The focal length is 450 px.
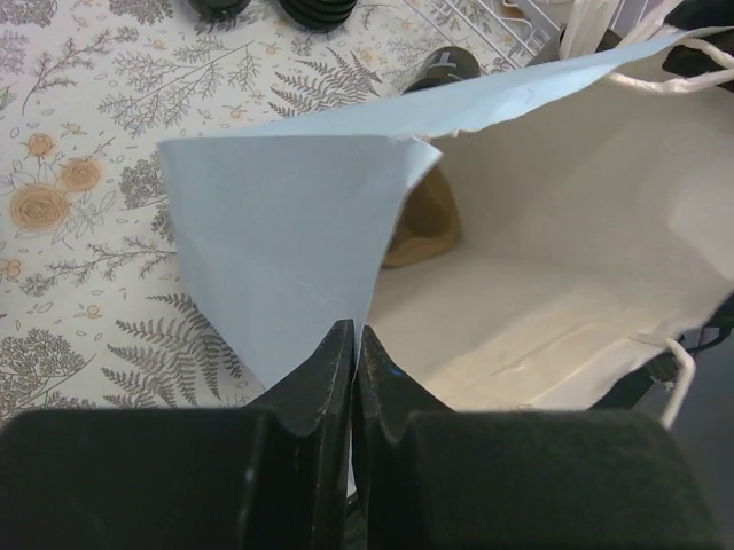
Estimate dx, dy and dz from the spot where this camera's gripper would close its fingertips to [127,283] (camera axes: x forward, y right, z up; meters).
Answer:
(0.211, -0.184, 0.014)

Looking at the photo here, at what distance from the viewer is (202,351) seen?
1.204 feet

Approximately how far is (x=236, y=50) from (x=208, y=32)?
0.032 metres

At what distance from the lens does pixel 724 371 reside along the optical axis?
1.870 ft

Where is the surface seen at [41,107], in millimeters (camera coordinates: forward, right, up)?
(373, -265, 144)

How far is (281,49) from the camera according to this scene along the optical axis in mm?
467

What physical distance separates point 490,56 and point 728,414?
53.9cm

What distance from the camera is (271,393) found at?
0.087 m

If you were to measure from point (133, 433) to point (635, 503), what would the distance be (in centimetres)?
3.5

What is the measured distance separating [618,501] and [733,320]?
0.526 meters

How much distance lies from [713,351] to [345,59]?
0.586m

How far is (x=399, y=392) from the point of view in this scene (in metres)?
0.087

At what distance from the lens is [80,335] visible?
13.40 inches

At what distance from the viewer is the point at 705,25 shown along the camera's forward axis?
0.181m

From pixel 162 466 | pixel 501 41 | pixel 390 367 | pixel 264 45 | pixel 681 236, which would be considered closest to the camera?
pixel 162 466

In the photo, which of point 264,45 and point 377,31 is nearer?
point 264,45

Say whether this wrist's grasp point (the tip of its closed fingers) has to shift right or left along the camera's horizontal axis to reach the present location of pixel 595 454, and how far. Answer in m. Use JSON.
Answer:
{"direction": "right", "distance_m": 0.018}

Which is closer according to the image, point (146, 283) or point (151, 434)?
point (151, 434)

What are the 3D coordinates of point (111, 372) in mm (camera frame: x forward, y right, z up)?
(341, -188, -72)

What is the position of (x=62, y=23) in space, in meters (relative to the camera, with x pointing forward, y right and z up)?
(0.396, -0.264, 0.228)

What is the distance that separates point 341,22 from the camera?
481 mm

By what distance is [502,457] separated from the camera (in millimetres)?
31

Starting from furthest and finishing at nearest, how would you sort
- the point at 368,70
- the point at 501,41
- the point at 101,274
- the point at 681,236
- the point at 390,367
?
1. the point at 501,41
2. the point at 368,70
3. the point at 101,274
4. the point at 681,236
5. the point at 390,367

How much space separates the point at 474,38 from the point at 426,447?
0.642 meters

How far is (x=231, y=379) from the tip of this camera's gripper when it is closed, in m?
0.251

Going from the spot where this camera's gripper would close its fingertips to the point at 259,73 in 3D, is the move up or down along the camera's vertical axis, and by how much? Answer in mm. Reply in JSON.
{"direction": "up", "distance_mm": 225}
